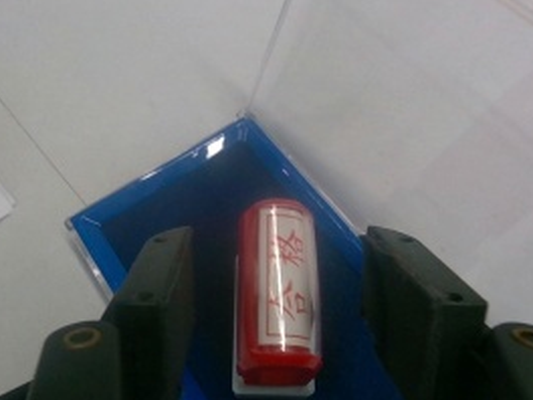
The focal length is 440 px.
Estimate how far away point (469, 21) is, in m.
0.222
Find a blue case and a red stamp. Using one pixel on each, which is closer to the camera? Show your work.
Blue case: at (146, 203), depth ≈ 16.6 cm
Red stamp: at (277, 291), depth ≈ 12.0 cm
Depths: 12.0 < 16.6
Closer to the camera: red stamp
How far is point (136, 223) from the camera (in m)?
0.163
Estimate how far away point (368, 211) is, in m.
0.180
